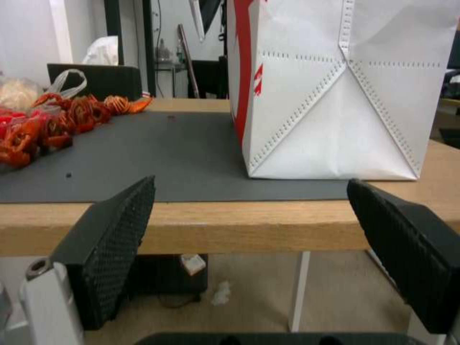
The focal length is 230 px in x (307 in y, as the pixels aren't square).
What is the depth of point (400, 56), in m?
0.22
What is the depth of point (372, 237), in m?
0.10
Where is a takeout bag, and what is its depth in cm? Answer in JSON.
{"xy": [336, 96], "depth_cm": 23.2}
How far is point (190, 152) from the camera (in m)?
0.32
